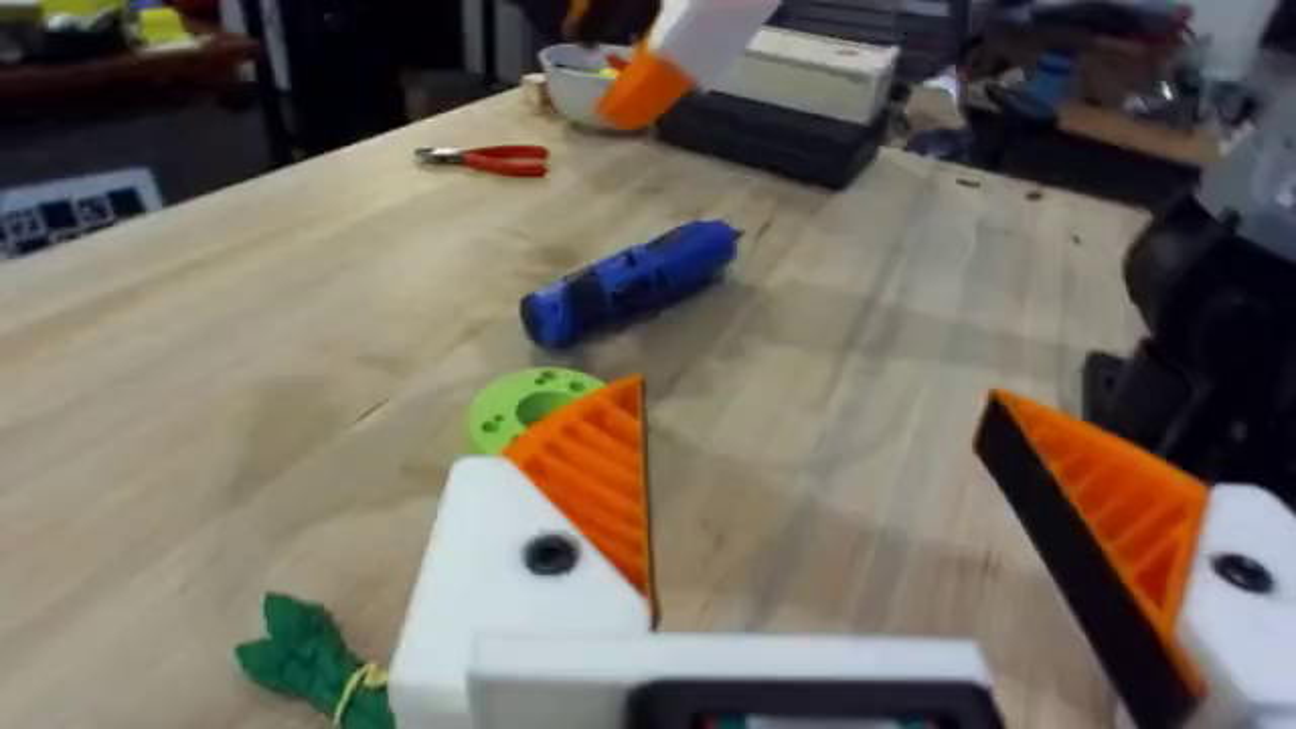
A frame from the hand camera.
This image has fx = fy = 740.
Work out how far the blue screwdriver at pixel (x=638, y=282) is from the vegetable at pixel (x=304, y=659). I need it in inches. That's roughly 12.5 inches.
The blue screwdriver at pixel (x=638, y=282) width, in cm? 5.1 centimetres or so.
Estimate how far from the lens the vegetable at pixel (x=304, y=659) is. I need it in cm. The depth is 28.3 centimetres.
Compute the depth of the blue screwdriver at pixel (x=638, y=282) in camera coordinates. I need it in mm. Somewhere near 517 millimetres.
